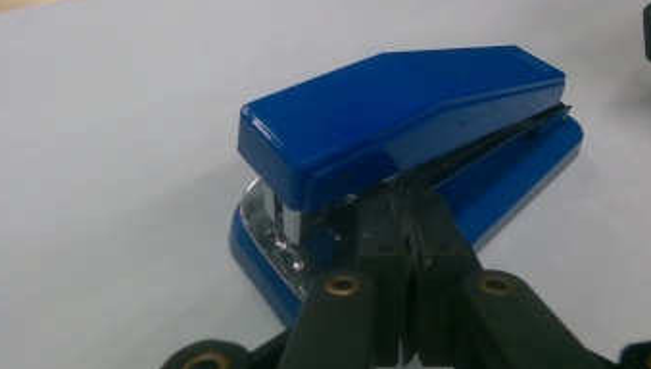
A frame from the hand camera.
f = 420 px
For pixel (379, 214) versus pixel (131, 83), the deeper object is pixel (131, 83).
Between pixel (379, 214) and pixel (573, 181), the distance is 10.7 cm.
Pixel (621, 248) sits 13.2 cm from the camera.
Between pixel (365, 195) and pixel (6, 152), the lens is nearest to pixel (365, 195).
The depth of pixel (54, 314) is 11.6 cm.
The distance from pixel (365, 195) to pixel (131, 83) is 13.5 cm.
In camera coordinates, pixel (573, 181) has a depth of 15.1 cm.
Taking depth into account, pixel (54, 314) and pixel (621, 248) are 17.4 cm apart.
